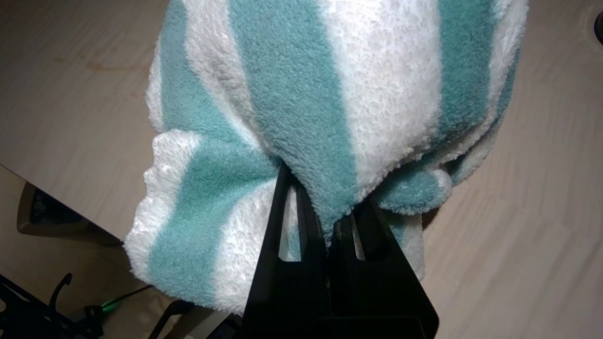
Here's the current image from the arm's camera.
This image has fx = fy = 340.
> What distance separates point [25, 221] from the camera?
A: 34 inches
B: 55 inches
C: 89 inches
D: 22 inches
A
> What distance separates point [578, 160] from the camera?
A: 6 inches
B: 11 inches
B
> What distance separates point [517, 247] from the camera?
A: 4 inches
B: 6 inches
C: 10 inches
C
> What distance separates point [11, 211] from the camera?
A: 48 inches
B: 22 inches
A
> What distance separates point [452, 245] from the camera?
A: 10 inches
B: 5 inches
A
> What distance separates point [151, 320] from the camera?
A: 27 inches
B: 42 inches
B
